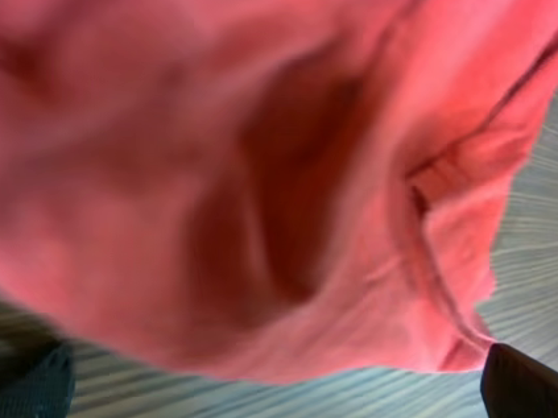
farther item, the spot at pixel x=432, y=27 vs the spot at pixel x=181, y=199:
The spot at pixel x=432, y=27.
